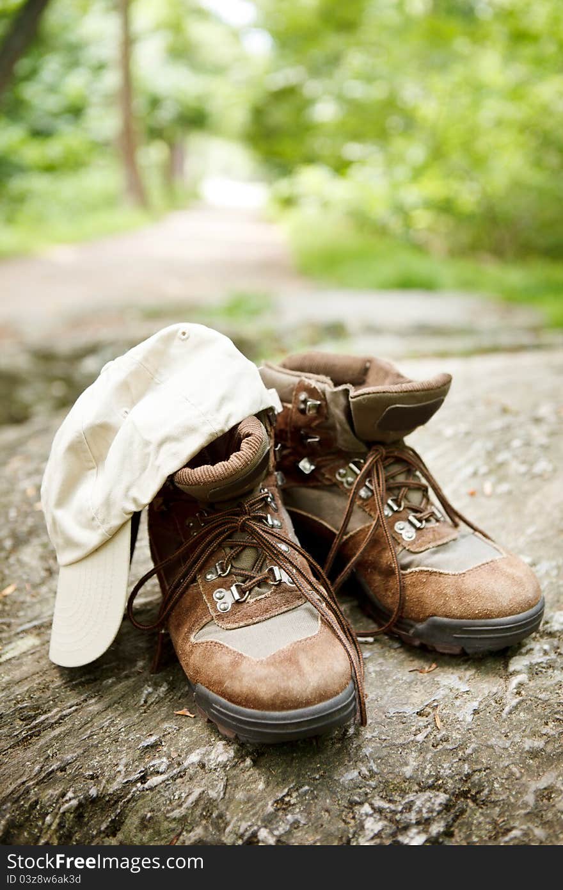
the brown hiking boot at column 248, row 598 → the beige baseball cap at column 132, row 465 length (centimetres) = 11.3
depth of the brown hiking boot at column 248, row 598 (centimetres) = 65.0
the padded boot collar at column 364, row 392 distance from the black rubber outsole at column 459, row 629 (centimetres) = 17.1
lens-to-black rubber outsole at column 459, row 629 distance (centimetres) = 67.1
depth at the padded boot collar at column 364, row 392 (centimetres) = 69.5
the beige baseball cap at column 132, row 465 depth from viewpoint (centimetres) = 64.8
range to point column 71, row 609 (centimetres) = 67.6
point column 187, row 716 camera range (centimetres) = 65.2
